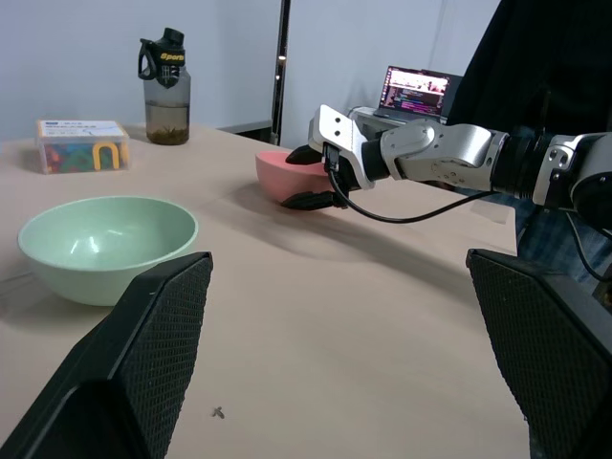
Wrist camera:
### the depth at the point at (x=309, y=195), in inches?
Approximately 18.6 inches.

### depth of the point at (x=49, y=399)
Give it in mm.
Maybe 54 millimeters.

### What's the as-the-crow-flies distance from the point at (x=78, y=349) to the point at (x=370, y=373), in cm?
Just about 23.7 centimeters.

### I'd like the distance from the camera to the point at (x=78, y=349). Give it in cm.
The camera is 6.1 centimeters from the point at (x=78, y=349).

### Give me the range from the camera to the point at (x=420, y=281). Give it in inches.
Looks like 15.2 inches.

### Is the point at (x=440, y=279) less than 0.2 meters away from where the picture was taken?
No

